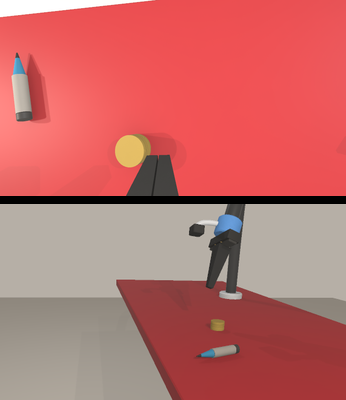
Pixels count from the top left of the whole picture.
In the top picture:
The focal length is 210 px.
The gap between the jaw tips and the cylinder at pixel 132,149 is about 9.3cm.
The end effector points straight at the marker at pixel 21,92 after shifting 19.4cm left and 1.5cm up.
